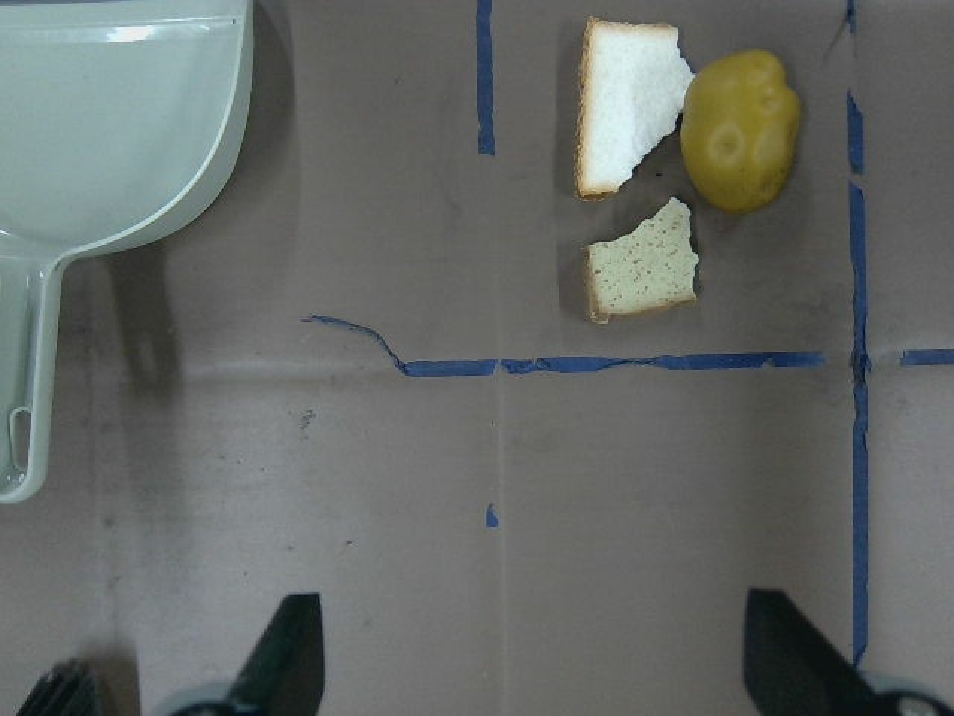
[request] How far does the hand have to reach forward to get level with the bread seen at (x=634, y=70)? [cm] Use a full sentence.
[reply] The forward distance from the fingertips along the tool axis to the bread seen at (x=634, y=70) is 28.5 cm.
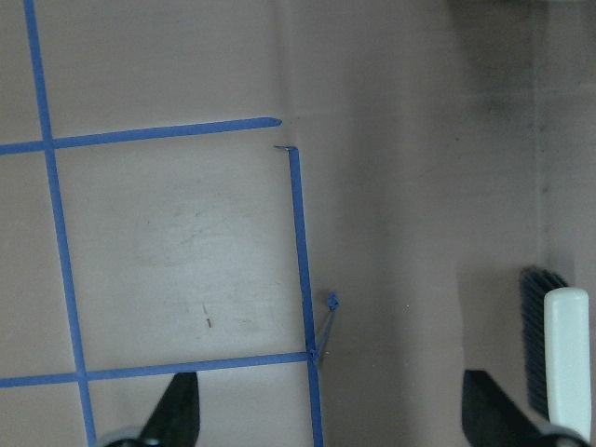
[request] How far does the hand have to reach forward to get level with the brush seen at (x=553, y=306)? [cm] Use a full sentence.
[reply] The forward distance from the fingertips along the tool axis to the brush seen at (x=553, y=306) is 22.2 cm.
